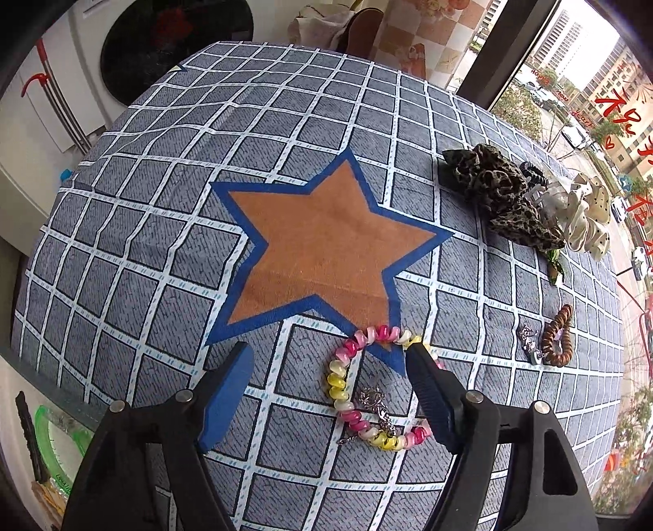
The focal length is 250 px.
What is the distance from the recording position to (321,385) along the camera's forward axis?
12.1cm

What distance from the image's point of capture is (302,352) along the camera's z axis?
0.12 m

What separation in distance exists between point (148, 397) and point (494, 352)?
218 millimetres

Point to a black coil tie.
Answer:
(535, 171)

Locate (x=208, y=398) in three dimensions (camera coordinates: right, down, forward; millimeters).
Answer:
(-40, 39, 69)

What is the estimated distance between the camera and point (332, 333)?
0.13m

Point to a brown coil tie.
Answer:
(560, 336)

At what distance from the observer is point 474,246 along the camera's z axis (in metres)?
0.16

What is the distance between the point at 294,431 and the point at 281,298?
7.1 cm

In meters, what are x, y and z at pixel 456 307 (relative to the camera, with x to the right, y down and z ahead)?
(0.082, 0.018, 0.147)

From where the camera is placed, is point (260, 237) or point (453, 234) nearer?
point (260, 237)

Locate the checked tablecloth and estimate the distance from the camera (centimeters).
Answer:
(143, 244), 12.7 centimeters

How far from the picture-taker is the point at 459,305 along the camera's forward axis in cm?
14.8

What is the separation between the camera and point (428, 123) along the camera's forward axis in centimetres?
21.3

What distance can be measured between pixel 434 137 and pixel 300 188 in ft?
0.51

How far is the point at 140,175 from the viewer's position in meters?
0.14

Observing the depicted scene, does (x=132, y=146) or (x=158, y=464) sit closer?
(x=158, y=464)

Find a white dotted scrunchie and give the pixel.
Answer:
[584, 212]

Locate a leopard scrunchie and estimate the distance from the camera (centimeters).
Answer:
(502, 195), 14.7 centimeters

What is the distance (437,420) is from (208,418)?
0.249 feet

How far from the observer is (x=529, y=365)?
0.14 metres
